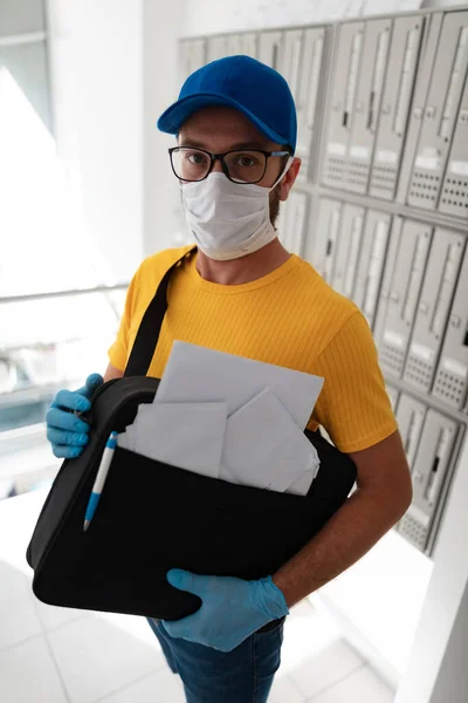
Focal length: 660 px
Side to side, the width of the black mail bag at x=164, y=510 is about 42 centimeters.
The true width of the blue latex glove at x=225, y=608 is 10 centimeters.
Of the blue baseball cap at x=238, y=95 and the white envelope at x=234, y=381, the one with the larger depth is the blue baseball cap.
